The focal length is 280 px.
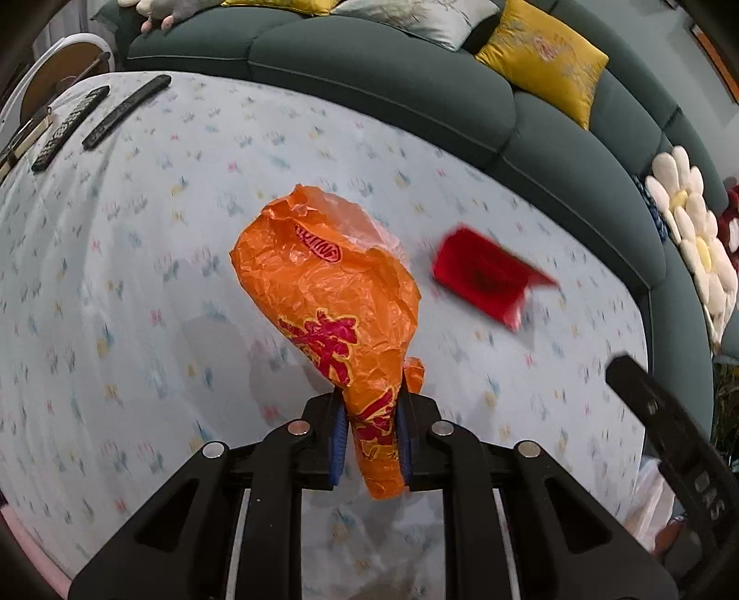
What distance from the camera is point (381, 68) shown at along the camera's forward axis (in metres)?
0.49

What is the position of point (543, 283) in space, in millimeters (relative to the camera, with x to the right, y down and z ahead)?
(130, -12, 186)

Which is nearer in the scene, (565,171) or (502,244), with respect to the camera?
(502,244)

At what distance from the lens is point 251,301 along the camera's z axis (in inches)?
6.64

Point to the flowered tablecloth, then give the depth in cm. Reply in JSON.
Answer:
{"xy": [138, 276], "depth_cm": 15.1}

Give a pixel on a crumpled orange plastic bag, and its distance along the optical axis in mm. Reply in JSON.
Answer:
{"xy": [323, 295], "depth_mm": 90}

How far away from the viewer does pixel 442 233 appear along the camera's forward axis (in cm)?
22.9

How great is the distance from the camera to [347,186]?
22.2cm

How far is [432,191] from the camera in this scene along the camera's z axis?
0.24 meters

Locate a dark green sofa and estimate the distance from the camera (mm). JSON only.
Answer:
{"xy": [393, 78], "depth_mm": 493}

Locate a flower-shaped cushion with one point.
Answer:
(693,244)

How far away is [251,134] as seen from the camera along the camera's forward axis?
220 millimetres

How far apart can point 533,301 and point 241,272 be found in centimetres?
23.5

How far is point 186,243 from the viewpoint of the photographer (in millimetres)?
170

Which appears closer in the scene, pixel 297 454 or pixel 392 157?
pixel 297 454

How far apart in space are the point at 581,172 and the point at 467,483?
775 millimetres

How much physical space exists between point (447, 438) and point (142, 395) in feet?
0.57

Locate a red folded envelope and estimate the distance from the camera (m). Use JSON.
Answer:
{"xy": [489, 276], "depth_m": 0.218}

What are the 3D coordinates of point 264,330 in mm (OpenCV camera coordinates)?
(-65, 19, 165)

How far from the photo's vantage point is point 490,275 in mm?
216

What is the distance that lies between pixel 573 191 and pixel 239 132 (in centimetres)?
70.4

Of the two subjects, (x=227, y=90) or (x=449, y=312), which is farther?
(x=227, y=90)
